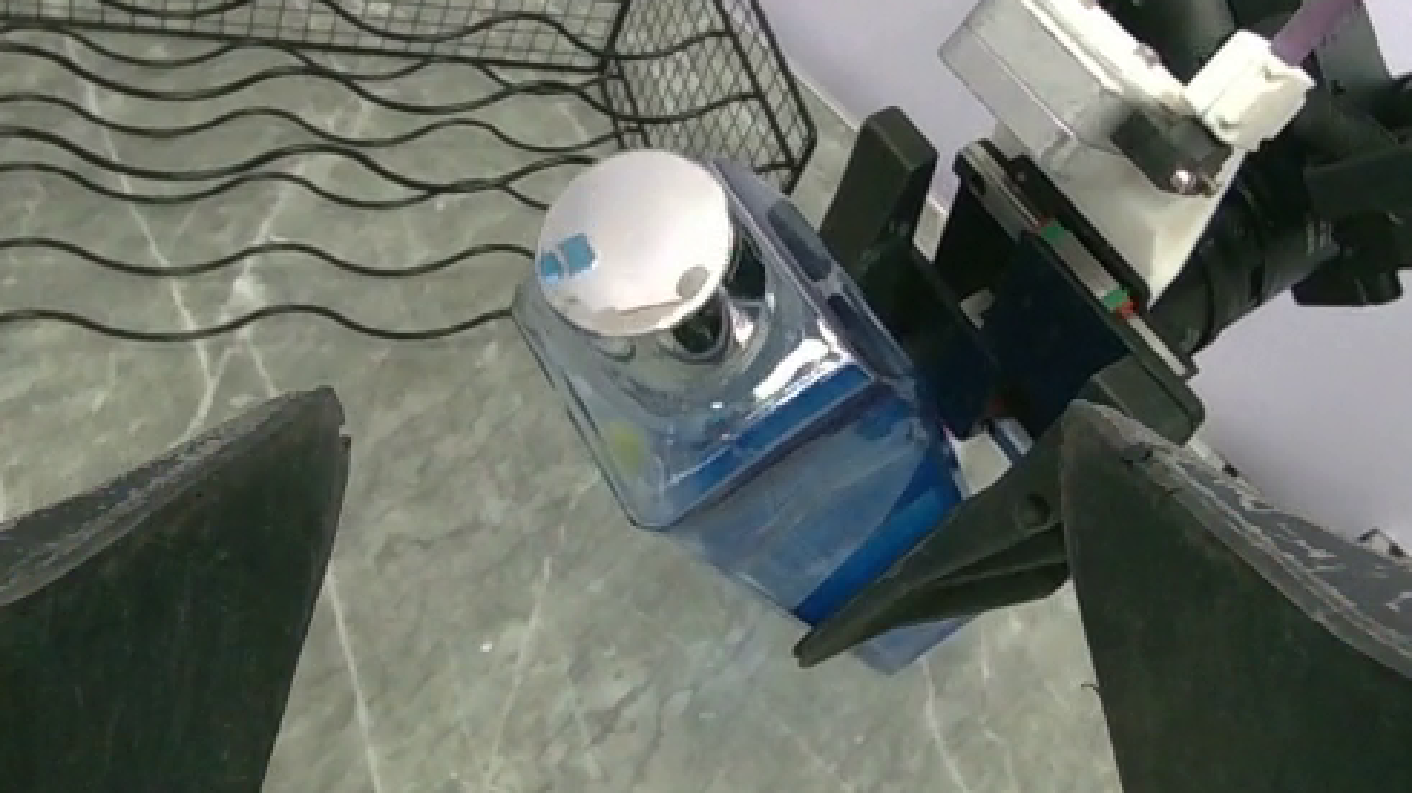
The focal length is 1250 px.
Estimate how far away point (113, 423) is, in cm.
45.7
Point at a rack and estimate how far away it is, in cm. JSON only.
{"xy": [87, 12], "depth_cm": 57.7}
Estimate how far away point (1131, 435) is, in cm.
12.8
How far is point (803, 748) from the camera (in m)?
0.484
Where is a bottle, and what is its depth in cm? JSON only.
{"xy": [723, 360], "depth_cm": 21.7}
